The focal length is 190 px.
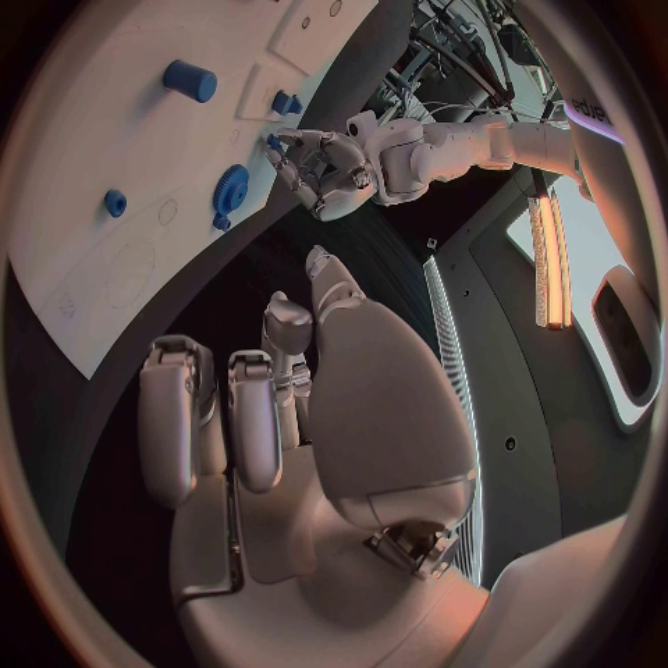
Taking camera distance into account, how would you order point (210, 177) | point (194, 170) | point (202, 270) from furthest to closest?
1. point (202, 270)
2. point (210, 177)
3. point (194, 170)

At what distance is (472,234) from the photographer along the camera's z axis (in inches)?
79.38

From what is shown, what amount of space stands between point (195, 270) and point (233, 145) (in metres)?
0.17

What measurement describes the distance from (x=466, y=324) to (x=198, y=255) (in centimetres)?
227.9

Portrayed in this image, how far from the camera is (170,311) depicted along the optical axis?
0.768ft

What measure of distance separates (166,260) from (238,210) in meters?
0.15

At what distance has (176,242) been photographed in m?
0.17

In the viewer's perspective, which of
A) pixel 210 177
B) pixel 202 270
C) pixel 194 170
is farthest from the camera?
pixel 202 270

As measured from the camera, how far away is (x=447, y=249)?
7.605ft

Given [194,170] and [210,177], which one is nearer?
[194,170]

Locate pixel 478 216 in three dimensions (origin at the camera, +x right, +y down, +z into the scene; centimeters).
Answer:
(218.4, -136.9, 201.2)

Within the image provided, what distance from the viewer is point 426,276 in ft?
8.26

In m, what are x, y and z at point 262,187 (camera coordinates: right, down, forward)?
(-0.127, -0.223, 0.303)

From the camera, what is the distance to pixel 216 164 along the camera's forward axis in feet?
0.52

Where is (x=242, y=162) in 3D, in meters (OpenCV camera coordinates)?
(-0.118, -0.189, 0.200)

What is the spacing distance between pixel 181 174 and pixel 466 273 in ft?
8.68

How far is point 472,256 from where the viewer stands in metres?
1.91

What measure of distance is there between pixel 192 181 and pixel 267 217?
1.099ft

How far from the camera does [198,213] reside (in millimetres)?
180

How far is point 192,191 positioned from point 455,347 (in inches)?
88.76

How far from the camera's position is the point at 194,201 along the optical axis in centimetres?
16.0
